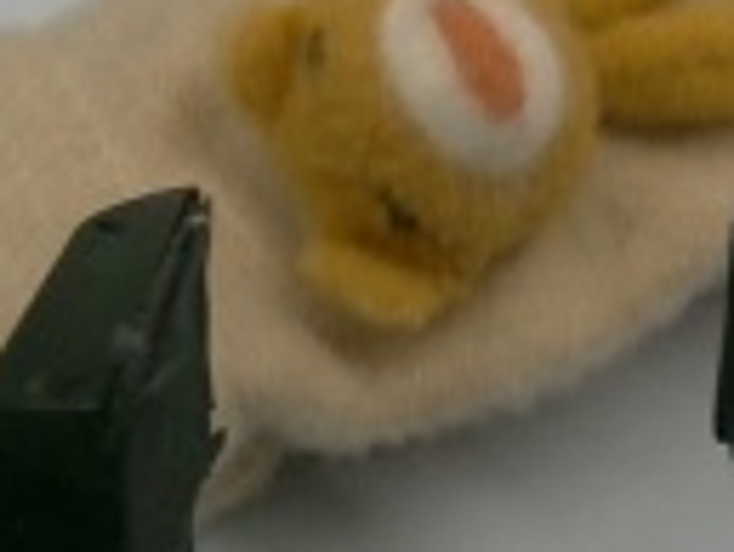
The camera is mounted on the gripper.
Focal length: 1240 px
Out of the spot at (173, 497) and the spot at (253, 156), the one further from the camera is the spot at (253, 156).
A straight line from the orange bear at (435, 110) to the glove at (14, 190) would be 5.4cm long.
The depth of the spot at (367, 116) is 13.8cm.
